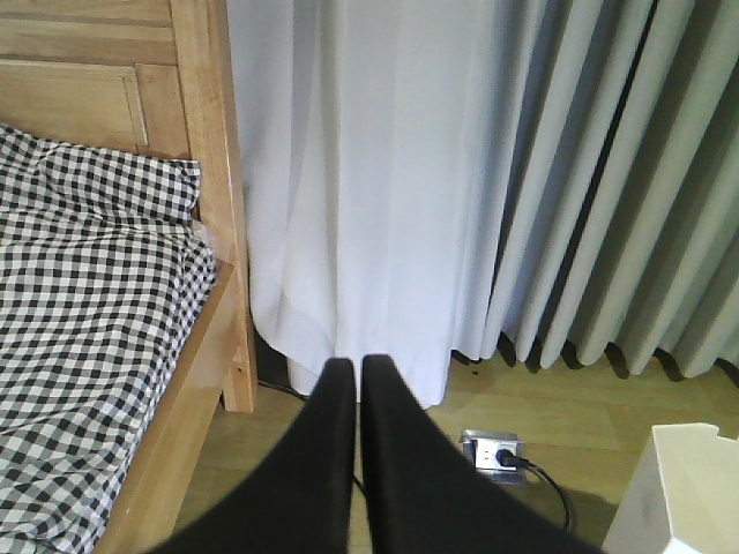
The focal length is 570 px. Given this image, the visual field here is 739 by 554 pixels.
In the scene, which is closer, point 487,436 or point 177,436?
point 177,436

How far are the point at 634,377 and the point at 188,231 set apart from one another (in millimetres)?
1130

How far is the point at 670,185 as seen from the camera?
3.648ft

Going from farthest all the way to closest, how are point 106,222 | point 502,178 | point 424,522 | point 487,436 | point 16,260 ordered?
point 487,436
point 502,178
point 106,222
point 16,260
point 424,522

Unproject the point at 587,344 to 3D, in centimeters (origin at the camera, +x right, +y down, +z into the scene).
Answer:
(54.4, 21.8, 136.1)

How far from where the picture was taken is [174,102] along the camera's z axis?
0.88 metres

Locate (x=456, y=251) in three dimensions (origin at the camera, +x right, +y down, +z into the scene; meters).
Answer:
(0.186, -0.003, 1.066)

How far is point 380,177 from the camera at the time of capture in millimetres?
1004

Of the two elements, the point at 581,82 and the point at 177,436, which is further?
the point at 581,82

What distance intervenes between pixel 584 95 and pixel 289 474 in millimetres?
1116

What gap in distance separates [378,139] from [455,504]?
0.93m

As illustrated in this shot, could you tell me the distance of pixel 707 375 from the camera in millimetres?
1435

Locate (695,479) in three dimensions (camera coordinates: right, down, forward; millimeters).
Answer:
(431, 290, 734)

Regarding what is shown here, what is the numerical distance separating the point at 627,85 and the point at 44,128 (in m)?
0.98

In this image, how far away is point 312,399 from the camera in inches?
3.82

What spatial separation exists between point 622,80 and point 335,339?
2.285ft

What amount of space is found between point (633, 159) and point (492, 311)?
1.430 feet

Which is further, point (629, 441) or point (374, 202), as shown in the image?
point (629, 441)

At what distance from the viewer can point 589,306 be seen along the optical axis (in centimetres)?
133.5

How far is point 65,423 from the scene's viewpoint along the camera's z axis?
587 mm

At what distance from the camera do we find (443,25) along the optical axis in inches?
34.80

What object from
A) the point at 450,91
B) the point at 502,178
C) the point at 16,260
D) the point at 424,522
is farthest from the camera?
the point at 502,178

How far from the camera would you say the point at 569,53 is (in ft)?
3.18
